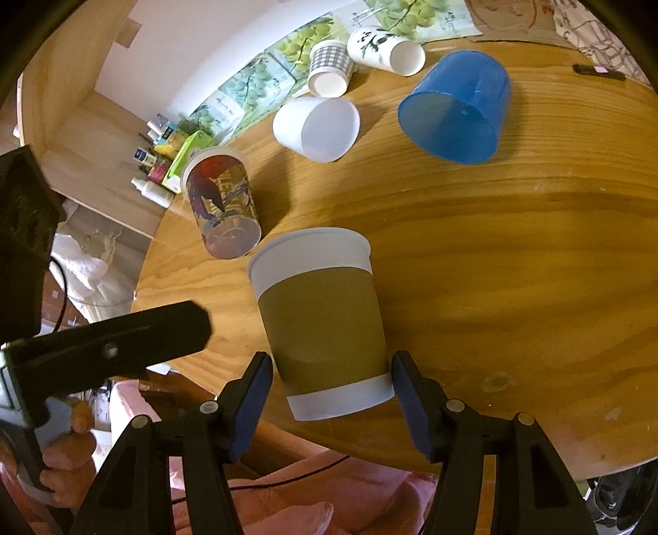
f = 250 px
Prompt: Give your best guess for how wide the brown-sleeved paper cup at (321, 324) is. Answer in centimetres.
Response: 5.5

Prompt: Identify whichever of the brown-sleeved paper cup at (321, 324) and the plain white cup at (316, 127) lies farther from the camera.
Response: plain white cup

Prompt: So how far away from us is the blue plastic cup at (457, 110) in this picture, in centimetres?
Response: 11.3

